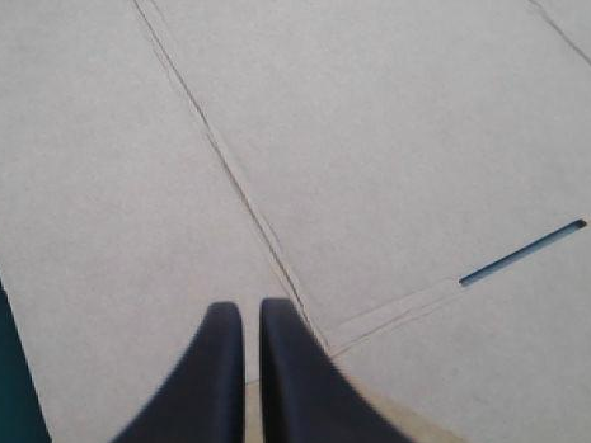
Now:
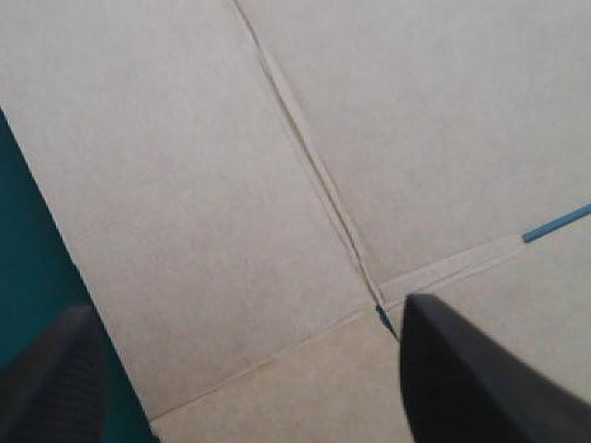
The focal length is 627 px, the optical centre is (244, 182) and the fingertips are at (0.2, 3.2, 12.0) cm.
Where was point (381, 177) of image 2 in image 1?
[319, 230]
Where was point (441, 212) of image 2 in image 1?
[380, 261]
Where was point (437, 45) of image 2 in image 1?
[363, 124]
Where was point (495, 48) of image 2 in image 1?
[412, 127]
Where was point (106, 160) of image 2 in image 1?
[54, 200]
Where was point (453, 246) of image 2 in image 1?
[394, 292]
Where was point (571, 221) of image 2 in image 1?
[503, 266]
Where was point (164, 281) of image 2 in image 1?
[97, 314]
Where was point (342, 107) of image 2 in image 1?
[281, 172]
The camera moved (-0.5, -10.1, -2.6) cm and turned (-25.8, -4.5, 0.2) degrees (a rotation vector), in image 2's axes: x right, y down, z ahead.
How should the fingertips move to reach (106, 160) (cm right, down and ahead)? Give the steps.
Same point in image 1: (54, 200)
Lens distortion: small
With the camera's turn undone = (54, 200) rotated by (25.8, 4.5, -0.2) degrees = (92, -96)
Disparity in y = -96 − 160 = -256 px
Pixels from centre = -96 − 182 = -278 px
Depth = (focal length × move down − pixels from centre × move ahead) ÷ disparity = (627 × (-10.1) − (-278) × (-2.6)) ÷ (-256) = (-6332.7 − 722.8) ÷ (-256) = -7055.5 ÷ (-256) = 27.6 cm
Right of the camera = (x − centre x) × depth ÷ focal length = (106 − 244) × 27.6 ÷ 627 = -6.1 cm
Down from the camera = (y − centre y) × depth ÷ focal length = (160 − 182) × 27.6 ÷ 627 = -1.0 cm
Offset = (right, down, depth) − fingertips = (-6.1, -1.0, 27.6) − (0.2, 3.2, 12.0) = (-6.3, -4.2, 15.6) cm
Between the fingers? no
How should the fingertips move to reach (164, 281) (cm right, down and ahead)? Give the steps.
Same point in image 1: (97, 314)
Lens distortion: small
With the camera's turn undone = (97, 314) rotated by (25.8, 4.5, -0.2) degrees = (148, 27)
Disparity in y = 27 − 281 = -254 px
Pixels from centre = 27 − 182 = -155 px
Depth = (focal length × move down − pixels from centre × move ahead) ÷ disparity = (627 × (-10.1) − (-155) × (-2.6)) ÷ (-254) = (-6332.7 − 403) ÷ (-254) = -6735.7 ÷ (-254) = 26.5 cm
Right of the camera = (x − centre x) × depth ÷ focal length = (164 − 244) × 26.5 ÷ 627 = -3.4 cm
Down from the camera = (y − centre y) × depth ÷ focal length = (281 − 182) × 26.5 ÷ 627 = 4.2 cm
Offset = (right, down, depth) − fingertips = (-3.4, 4.2, 26.5) − (0.2, 3.2, 12.0) = (-3.6, 1.0, 14.5) cm
Between the fingers? no
